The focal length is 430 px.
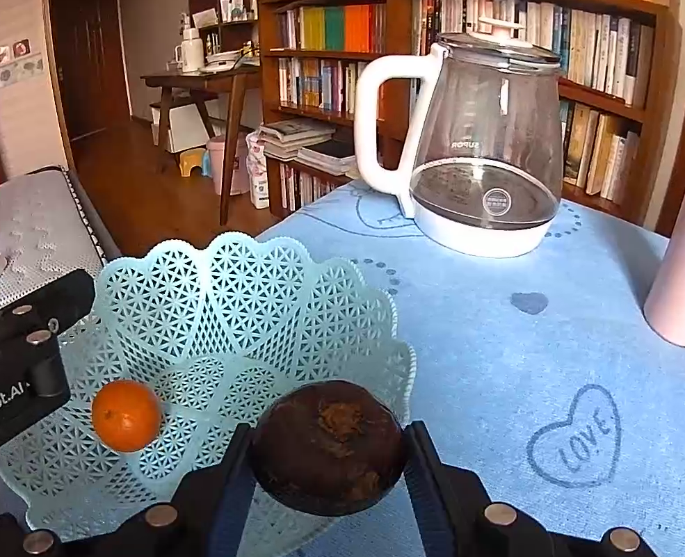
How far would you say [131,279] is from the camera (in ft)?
0.817

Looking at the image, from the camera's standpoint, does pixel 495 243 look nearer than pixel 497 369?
No

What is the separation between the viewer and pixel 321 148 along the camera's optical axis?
70.92 inches

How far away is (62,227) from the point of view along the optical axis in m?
1.248

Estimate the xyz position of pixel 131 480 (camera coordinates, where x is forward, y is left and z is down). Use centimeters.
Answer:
(18.5, 11.0, 10.2)

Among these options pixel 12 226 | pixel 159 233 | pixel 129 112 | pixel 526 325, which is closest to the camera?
pixel 526 325

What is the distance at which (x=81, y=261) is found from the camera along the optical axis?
3.403 feet

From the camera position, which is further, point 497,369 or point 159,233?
point 159,233

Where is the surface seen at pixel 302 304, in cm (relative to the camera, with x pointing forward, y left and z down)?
(26.2, 2.4, 1.6)

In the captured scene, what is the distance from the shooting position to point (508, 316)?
0.970 ft

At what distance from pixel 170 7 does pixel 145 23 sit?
0.857m

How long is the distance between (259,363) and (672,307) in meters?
0.317

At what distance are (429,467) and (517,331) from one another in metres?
0.216

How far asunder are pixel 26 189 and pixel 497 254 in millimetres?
2194

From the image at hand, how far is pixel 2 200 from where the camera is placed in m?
1.583

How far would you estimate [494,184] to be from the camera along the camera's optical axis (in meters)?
0.334

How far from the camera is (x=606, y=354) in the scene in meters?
0.262

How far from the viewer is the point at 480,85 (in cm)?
31.0

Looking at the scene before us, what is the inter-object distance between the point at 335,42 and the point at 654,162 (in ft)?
4.001

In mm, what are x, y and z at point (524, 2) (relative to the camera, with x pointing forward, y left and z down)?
(881, -477, -739)

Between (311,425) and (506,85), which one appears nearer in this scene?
(311,425)

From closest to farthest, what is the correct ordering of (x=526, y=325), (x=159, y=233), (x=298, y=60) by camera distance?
(x=526, y=325) → (x=298, y=60) → (x=159, y=233)

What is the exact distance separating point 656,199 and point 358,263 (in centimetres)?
108.0
